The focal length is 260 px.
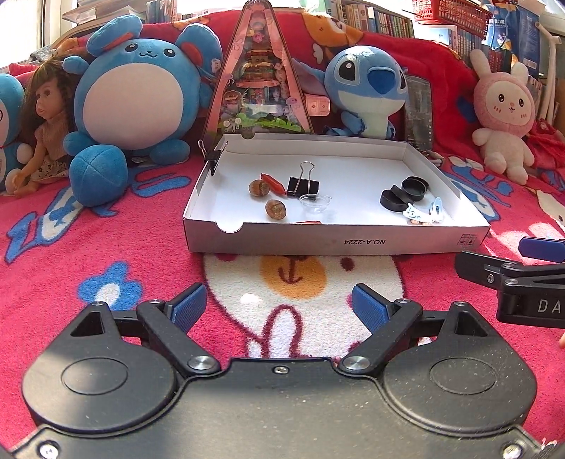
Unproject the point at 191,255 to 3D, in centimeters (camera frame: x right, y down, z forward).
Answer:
(-7.5, 2.8, 21.5)

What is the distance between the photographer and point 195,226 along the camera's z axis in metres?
0.20

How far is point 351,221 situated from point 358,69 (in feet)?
0.79

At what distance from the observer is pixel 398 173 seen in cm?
36.3

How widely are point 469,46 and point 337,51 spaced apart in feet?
1.23

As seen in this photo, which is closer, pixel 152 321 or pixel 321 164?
pixel 152 321

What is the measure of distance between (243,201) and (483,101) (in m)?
0.55

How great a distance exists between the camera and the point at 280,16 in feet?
1.22

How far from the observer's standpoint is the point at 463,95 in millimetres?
454

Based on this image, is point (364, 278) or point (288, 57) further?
point (288, 57)

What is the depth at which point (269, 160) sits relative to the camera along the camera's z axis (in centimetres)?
36.8

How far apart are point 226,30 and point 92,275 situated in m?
0.41

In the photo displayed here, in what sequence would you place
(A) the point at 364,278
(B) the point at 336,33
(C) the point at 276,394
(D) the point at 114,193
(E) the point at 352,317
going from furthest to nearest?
(B) the point at 336,33 > (D) the point at 114,193 > (A) the point at 364,278 > (E) the point at 352,317 > (C) the point at 276,394

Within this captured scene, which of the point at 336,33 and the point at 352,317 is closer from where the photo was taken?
the point at 352,317

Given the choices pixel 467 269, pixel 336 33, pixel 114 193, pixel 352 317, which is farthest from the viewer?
pixel 336 33

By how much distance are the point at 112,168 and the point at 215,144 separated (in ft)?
0.57

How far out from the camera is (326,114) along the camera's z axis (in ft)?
1.31

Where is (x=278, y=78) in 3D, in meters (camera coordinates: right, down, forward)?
(-0.003, -0.212, 0.348)

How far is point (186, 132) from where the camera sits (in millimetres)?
385

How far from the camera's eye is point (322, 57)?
0.41 meters

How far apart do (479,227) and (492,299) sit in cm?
7.5

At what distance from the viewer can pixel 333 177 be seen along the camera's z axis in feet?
1.11

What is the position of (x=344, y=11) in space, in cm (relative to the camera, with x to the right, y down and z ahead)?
(13.4, -44.3, 41.2)
